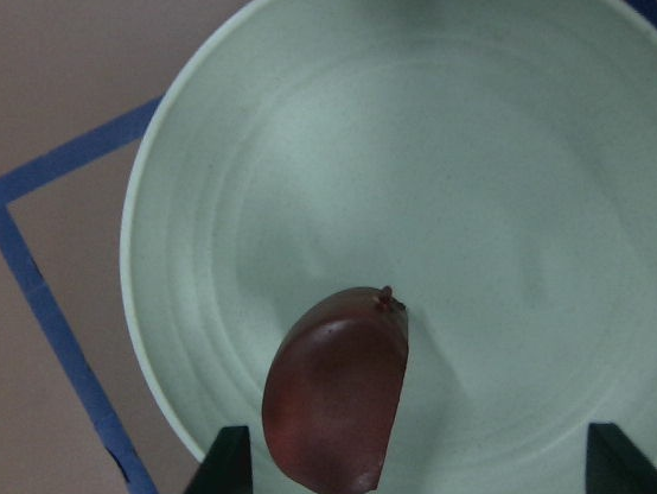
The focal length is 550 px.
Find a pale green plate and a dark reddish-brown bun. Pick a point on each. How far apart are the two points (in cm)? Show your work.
Pale green plate: at (465, 166), depth ≈ 19.2 cm
Dark reddish-brown bun: at (337, 393), depth ≈ 16.1 cm
Gap across the image ≈ 8.2 cm
Depth gap = 19.2 - 16.1 = 3.1 cm
Distance = sqrt(gap across the image^2 + depth gap^2) = sqrt(8.2^2 + 3.1^2) = 8.8 cm
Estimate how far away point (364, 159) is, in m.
0.192
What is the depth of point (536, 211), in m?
0.193
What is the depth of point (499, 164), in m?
0.191
